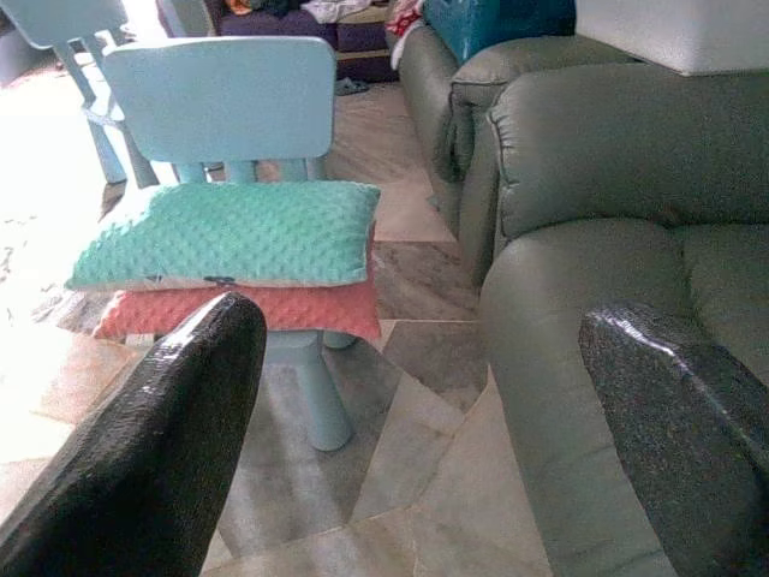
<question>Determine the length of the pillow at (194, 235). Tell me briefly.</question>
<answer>The true length of the pillow at (194, 235), not its pixel size, is 43 cm.</answer>
